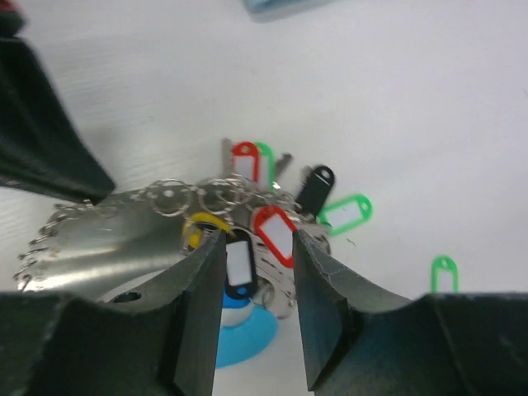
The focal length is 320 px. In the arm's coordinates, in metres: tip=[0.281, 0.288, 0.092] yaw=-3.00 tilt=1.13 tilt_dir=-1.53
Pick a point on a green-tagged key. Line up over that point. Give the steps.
Green-tagged key: at (351, 212)
Going straight down, the gripper lands at: (241, 245)
Error right in the image ~ 0.091 m
Error up in the image ~ 0.029 m
Image right, in the arm's axes = (cos(yaw), sin(yaw)) = (cos(-3.00), sin(-3.00)) = (-0.990, -0.141)
Image up, in the arm's axes = (-sin(yaw), cos(yaw)) = (0.141, -0.990)
Move = error right * image right + error up * image up = 0.091 * (-0.990, -0.141) + 0.029 * (0.141, -0.990) = (-0.086, -0.042) m
Goal = tip + move = (0.281, 0.288) + (-0.086, -0.042) = (0.195, 0.246) m
Length of the move = sqrt((-0.086)**2 + (-0.042)**2) = 0.096 m
Lined up already (within 0.02 m)? 0.096 >= 0.02, so no
